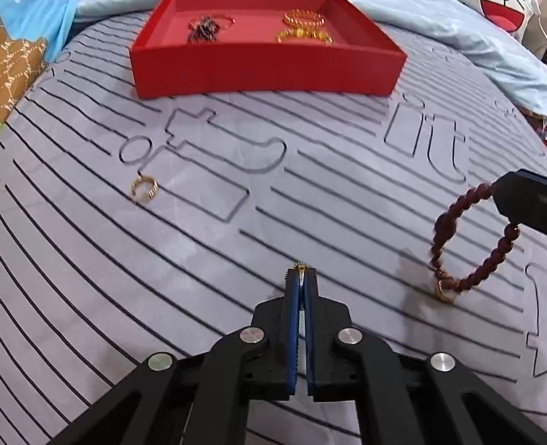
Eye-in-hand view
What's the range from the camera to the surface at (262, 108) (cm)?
22.7 centimetres
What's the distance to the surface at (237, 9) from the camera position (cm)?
34.9 centimetres
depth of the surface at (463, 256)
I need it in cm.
17.3 centimetres
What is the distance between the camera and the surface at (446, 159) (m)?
0.221 metres
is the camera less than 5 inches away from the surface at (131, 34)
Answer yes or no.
no
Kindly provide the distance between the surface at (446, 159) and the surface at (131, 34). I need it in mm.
394 millimetres
